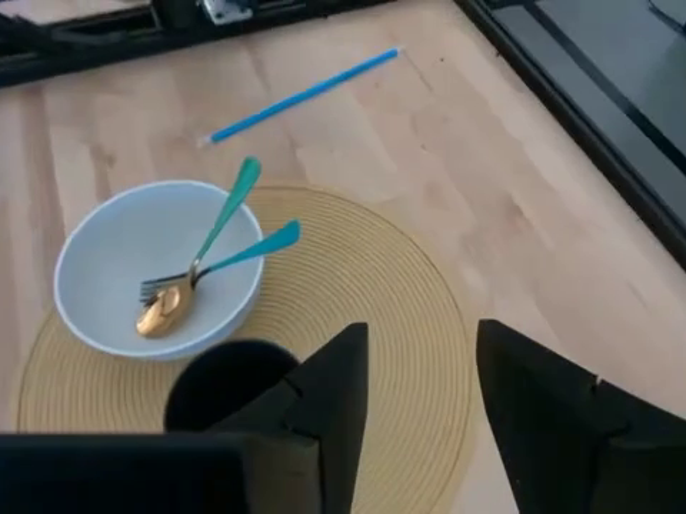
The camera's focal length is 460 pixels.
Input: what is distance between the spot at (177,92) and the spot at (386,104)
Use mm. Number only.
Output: 242
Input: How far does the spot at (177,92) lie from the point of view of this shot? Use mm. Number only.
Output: 546
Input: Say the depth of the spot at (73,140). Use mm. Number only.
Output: 509
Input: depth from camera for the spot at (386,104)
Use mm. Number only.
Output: 533
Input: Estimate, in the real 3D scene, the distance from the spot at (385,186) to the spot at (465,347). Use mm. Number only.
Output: 185
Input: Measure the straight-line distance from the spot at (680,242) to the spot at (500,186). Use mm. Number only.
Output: 180
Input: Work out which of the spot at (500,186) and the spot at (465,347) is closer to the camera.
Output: spot at (465,347)
